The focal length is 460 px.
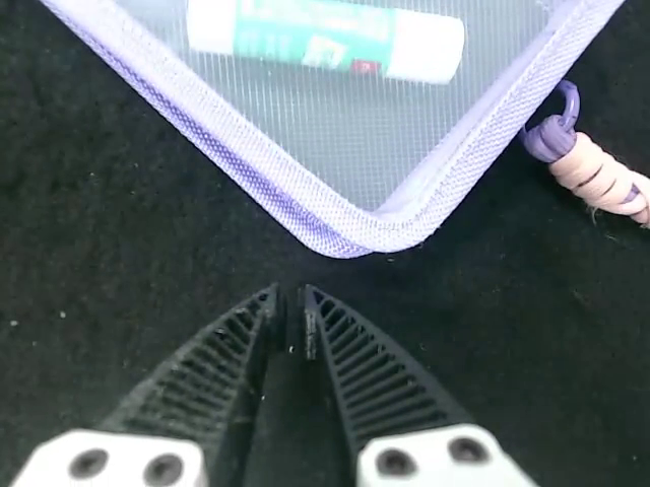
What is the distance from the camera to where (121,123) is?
0.164 m

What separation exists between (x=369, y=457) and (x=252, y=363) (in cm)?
4.2

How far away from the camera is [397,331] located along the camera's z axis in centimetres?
16.9

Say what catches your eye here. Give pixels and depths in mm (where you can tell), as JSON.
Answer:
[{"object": "black table", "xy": [92, 203], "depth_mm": 162}, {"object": "purple ring", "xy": [556, 135]}, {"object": "glue stick", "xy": [325, 42], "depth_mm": 167}, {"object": "pouch", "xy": [340, 236]}, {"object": "coiled strap", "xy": [599, 183], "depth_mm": 175}]

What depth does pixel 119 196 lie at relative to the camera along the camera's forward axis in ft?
0.536

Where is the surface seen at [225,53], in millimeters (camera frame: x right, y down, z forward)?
(-33, -67, 167)

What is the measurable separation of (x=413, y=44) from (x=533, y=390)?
0.447 feet

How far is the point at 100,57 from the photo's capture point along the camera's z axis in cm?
16.8

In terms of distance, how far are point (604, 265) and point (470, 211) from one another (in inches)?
2.31

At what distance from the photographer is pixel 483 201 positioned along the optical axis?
0.181 metres

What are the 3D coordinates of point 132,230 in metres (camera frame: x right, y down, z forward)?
(-0.066, -0.003, 0.163)

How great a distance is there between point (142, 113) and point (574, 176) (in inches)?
6.43

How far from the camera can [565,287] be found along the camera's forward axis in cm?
18.1

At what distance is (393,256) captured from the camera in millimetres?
173

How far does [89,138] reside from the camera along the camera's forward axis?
6.44 inches
